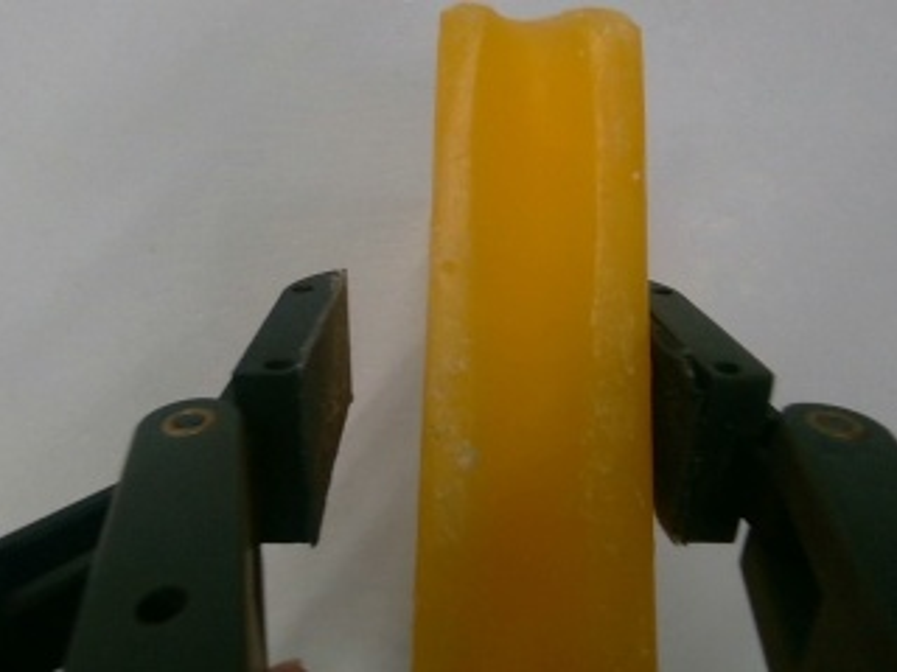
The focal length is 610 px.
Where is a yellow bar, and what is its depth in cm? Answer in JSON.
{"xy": [533, 544], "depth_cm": 7.7}
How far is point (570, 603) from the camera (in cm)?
7.6
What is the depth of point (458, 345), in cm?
8.0
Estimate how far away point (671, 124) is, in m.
0.16
